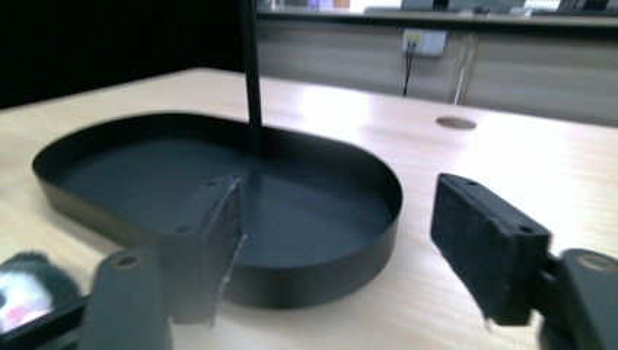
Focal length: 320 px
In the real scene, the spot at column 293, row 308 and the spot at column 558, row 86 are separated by 1.401 meters, point to point.
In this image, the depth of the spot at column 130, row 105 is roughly 0.467 meters.
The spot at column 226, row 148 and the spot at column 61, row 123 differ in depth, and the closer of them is the spot at column 226, row 148.
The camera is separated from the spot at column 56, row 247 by 0.197 meters.
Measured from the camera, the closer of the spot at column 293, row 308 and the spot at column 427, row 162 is the spot at column 293, row 308.
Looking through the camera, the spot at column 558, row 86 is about 1.144 meters away.
